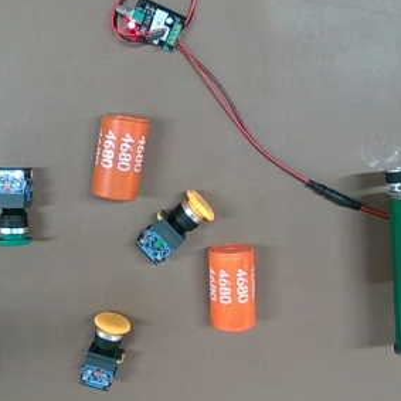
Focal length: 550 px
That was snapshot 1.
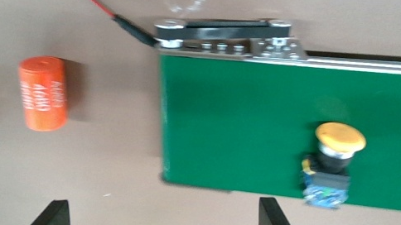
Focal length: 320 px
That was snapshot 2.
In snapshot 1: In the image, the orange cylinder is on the left.
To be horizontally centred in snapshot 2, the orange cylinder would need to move right.
